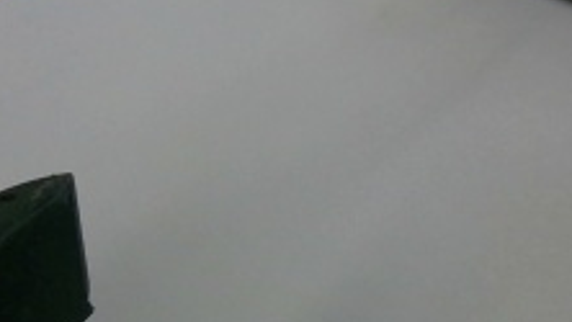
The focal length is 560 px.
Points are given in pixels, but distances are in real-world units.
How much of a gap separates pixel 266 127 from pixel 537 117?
0.139m

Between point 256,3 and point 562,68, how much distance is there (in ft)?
0.613

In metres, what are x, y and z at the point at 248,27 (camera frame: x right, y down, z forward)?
(-0.022, -0.081, 0.338)

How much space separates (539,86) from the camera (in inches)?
11.64

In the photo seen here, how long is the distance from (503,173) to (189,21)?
20.4 cm

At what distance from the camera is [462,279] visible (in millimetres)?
222

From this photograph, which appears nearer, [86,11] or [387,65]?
[387,65]

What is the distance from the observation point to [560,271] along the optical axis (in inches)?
8.75

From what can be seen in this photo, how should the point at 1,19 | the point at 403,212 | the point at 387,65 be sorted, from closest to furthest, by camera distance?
the point at 403,212 → the point at 387,65 → the point at 1,19

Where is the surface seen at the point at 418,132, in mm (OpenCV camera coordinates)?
(67, -14, 277)

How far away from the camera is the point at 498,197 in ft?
0.816

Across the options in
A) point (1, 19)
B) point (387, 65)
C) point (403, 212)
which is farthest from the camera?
point (1, 19)

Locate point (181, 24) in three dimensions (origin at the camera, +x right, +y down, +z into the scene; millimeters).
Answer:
(-63, -83, 342)

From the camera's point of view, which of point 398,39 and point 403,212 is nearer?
point 403,212

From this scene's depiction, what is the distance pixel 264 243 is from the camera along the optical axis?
0.775 ft

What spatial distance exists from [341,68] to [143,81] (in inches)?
4.29

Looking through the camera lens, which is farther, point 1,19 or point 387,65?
point 1,19

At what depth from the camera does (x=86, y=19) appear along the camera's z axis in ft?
1.142

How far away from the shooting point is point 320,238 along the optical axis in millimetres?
237

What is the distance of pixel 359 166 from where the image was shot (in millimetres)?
263

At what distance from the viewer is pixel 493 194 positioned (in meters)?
0.249

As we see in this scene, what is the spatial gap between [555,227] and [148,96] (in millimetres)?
209

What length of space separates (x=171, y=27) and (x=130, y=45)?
28 millimetres
